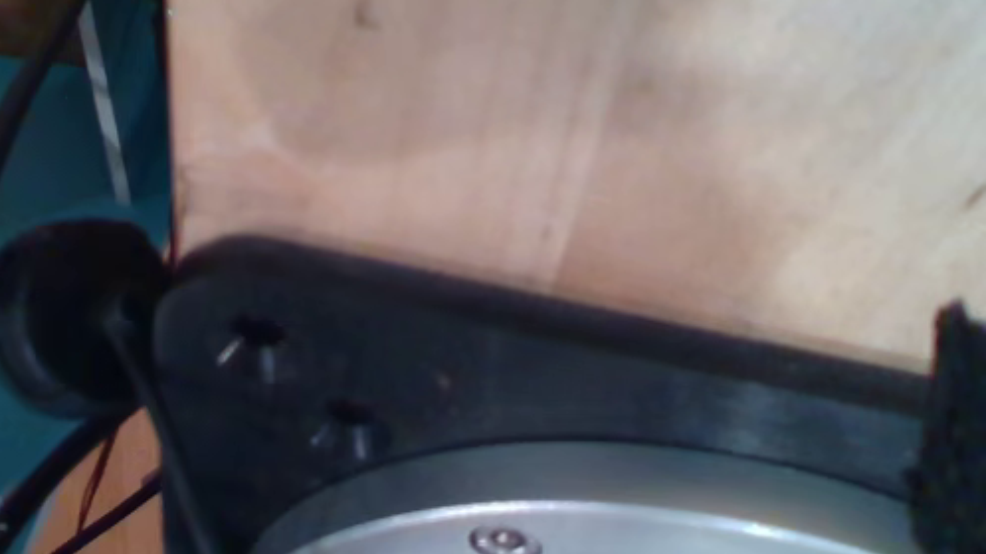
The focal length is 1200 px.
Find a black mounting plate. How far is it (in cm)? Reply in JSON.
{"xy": [315, 367], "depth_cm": 14.6}
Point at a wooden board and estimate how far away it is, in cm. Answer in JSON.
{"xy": [650, 62], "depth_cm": 11.1}
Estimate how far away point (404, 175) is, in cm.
12.7
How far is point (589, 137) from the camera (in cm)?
11.9
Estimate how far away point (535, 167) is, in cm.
12.3
